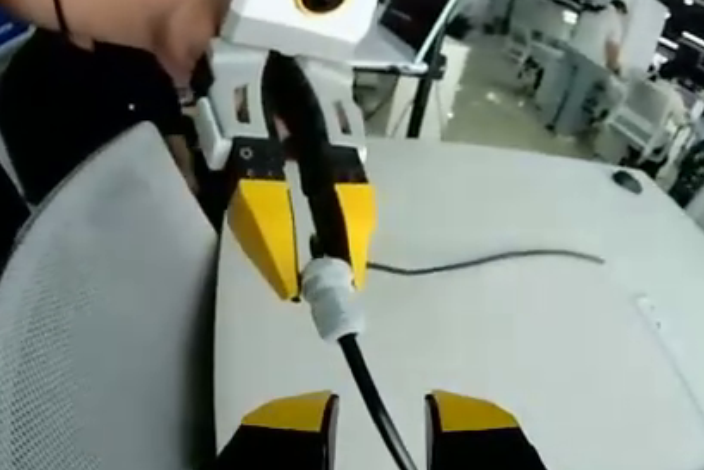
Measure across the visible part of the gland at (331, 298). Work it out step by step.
Actual size ≈ 1.9 cm
Edge pixels: (308, 305), (356, 291)
Apparent size = √((356 - 308)² + (305 - 291)²) = 50 px
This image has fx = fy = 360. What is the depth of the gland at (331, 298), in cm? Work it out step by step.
Distance from the camera = focal length × actual size / apparent size = 360 × 1.9 / 50 = 13.7 cm
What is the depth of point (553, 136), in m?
3.251
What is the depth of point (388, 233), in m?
0.470
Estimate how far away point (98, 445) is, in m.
0.155
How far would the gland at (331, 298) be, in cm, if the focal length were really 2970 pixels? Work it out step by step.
Distance from the camera = focal length × actual size / apparent size = 2970 × 1.9 / 50 = 112.9 cm
